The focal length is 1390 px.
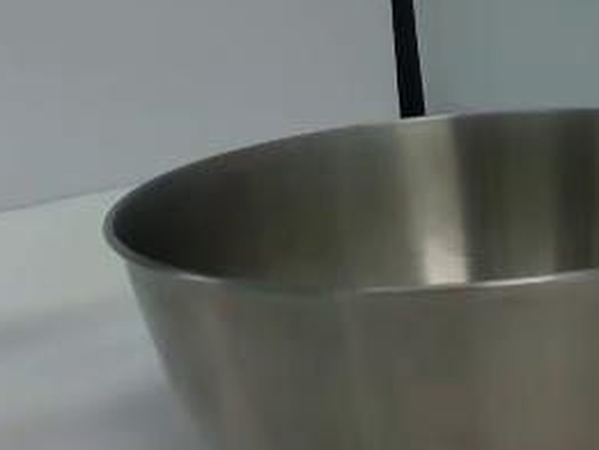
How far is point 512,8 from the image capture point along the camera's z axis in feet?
2.980

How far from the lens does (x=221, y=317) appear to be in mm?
359

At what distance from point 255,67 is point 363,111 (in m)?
0.094

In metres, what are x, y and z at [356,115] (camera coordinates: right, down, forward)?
(0.041, -0.078, 0.994)

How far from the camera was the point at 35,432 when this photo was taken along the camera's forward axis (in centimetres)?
51.5

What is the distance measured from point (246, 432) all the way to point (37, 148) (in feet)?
1.766

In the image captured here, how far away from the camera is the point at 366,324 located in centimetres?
33.7

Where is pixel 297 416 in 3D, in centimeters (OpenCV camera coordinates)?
(-0.1, 5.0, 36.4)

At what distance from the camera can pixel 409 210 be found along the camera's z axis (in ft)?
1.761

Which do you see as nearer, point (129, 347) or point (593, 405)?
point (593, 405)

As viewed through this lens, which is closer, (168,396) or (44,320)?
(168,396)

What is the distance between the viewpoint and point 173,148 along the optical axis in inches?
36.66

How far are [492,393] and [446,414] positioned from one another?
0.013 m

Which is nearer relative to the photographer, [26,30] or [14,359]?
[14,359]

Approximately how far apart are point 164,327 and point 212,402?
0.082ft

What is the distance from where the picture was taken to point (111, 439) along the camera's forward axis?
502mm

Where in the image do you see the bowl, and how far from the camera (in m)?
(476,336), 0.332 m

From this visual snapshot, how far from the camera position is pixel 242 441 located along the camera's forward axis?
0.387 meters
